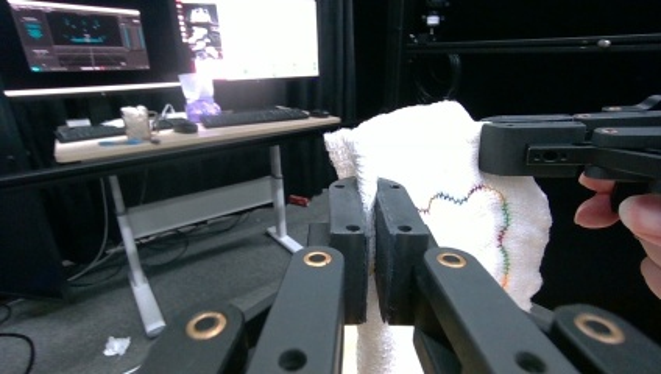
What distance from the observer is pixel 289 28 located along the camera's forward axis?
159.4 cm

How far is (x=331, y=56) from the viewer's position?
2.330 metres

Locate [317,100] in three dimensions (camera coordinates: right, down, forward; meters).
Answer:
(-0.095, -0.602, 2.343)

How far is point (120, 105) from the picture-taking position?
1.504 metres

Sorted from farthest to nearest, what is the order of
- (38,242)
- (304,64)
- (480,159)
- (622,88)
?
1. (304,64)
2. (38,242)
3. (622,88)
4. (480,159)

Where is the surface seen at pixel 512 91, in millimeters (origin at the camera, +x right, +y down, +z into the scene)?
(636, -338, 1181)

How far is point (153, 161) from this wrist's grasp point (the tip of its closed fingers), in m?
0.973

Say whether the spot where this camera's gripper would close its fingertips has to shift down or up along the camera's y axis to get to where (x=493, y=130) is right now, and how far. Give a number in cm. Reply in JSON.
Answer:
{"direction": "up", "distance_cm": 3.7}

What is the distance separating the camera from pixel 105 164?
869 mm

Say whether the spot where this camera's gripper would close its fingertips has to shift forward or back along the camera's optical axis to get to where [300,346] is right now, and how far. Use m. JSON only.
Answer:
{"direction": "back", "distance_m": 0.065}

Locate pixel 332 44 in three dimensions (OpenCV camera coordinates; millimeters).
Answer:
(13, -979, 2310)

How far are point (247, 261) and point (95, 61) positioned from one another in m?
1.090

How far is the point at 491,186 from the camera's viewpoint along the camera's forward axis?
0.184 meters

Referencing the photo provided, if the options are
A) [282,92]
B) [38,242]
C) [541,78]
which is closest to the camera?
[541,78]

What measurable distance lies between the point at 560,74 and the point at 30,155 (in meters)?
2.148

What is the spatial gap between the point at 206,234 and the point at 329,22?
5.191ft

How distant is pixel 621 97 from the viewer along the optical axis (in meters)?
0.939

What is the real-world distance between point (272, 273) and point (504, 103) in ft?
4.113

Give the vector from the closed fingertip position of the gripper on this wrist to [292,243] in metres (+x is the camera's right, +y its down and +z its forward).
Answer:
(-0.223, 0.304, 1.760)

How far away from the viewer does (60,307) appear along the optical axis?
1.451 meters

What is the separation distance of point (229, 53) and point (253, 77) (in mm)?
143

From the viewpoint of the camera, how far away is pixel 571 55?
1.011 m

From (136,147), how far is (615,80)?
1.408 metres

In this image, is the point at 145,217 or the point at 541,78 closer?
the point at 541,78

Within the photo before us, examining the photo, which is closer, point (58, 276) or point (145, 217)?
point (58, 276)

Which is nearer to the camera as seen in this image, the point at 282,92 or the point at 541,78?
the point at 541,78

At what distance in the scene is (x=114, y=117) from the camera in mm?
1476
